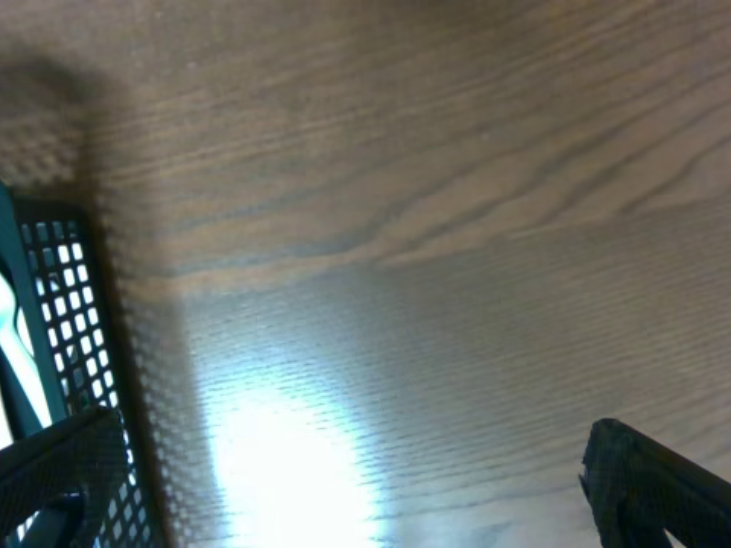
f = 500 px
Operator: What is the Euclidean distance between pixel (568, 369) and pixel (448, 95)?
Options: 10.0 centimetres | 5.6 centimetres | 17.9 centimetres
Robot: 17.9 centimetres
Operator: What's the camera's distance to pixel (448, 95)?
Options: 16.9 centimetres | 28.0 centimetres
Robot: 28.0 centimetres
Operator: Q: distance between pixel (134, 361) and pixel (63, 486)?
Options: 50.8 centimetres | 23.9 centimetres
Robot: 23.9 centimetres
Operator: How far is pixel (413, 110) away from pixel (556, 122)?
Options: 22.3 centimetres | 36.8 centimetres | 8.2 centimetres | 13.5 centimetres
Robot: 8.2 centimetres
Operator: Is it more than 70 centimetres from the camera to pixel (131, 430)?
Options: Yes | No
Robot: No
